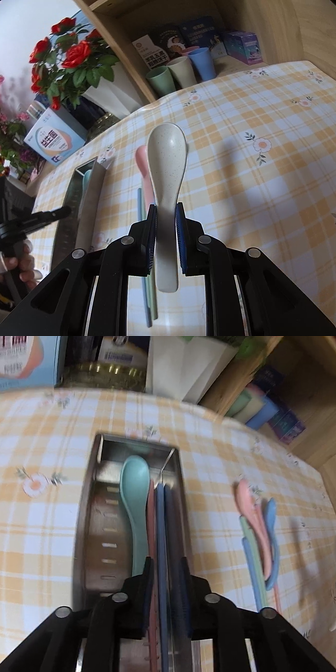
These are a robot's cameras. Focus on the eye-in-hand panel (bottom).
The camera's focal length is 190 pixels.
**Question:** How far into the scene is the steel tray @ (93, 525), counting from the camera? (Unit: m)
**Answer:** Depth: 0.176 m.

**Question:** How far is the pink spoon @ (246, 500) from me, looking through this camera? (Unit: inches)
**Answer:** Looks like 10.3 in.

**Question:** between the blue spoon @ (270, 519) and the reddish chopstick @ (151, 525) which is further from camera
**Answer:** That's the blue spoon.

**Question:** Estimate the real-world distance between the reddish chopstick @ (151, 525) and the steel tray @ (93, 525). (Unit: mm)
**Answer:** Somewhere around 59 mm.

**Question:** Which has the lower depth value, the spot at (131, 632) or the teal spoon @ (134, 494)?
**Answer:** It's the spot at (131, 632).

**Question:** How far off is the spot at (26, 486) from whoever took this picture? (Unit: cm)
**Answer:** Somewhere near 16.4 cm.

